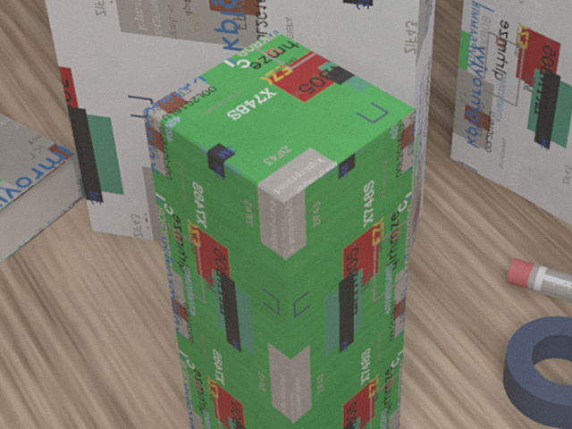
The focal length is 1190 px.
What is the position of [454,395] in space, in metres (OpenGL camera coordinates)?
(0.085, -0.092, -0.600)

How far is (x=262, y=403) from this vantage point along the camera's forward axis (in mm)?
481

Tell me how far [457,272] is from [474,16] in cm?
14.1

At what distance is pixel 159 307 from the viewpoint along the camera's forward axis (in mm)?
650

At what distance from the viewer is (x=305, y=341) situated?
17.44 inches

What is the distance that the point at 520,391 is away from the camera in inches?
22.92

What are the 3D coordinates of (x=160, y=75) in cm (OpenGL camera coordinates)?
(-6.3, 7.0, -60.0)

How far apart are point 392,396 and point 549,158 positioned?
0.207m

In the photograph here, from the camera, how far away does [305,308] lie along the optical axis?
43.1 centimetres

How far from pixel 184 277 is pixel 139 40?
0.163m

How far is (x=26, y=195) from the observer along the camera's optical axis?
2.213 ft

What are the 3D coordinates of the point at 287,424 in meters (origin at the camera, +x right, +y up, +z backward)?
(0.001, -0.083, -0.474)

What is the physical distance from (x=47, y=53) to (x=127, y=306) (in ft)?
0.815

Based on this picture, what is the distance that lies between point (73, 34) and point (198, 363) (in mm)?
190

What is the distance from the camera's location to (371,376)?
0.500m

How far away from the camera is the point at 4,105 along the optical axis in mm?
784

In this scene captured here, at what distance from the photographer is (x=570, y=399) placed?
572 millimetres
